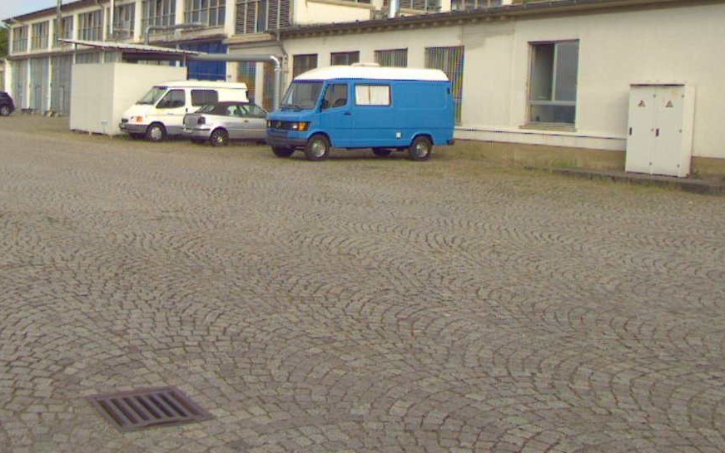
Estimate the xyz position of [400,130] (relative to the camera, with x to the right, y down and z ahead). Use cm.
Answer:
(97, -250, 2257)

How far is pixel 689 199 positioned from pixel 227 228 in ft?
29.9

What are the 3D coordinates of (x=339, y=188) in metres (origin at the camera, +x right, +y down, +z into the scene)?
(-0.40, -0.61, 13.64)

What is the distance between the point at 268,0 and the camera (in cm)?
3371

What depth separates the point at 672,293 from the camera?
25.7ft

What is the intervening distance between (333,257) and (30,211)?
12.3ft

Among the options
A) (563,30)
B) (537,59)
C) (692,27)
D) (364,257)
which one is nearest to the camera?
(364,257)

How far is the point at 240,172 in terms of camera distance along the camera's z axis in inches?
587

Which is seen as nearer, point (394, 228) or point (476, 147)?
point (394, 228)

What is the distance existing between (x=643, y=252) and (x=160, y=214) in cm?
550

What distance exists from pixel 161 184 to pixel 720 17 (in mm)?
13689

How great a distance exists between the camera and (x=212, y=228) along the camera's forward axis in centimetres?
937

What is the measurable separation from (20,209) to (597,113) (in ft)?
53.7

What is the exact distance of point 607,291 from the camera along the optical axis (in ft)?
25.3

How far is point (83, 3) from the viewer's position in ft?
161

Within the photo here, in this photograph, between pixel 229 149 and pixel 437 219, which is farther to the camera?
pixel 229 149

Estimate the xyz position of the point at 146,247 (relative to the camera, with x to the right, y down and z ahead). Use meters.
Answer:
(-2.14, 0.22, 8.00)

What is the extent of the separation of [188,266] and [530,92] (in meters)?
17.8

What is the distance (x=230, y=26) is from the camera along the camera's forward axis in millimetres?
35808

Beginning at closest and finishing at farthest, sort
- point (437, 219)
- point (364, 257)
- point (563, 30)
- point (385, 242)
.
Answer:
point (364, 257) → point (385, 242) → point (437, 219) → point (563, 30)

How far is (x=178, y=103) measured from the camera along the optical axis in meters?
27.6

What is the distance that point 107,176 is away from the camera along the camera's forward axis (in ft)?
41.9
